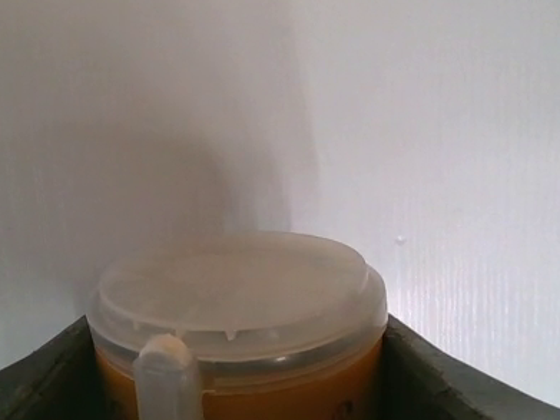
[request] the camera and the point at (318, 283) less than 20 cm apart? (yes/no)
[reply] yes
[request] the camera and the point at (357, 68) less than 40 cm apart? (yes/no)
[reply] yes
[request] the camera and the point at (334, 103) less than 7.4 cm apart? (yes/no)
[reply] no
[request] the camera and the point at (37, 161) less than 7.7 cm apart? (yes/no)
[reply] no
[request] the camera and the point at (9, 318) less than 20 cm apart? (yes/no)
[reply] yes
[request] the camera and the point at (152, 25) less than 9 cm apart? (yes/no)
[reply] no
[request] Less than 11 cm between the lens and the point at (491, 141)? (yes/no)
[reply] no
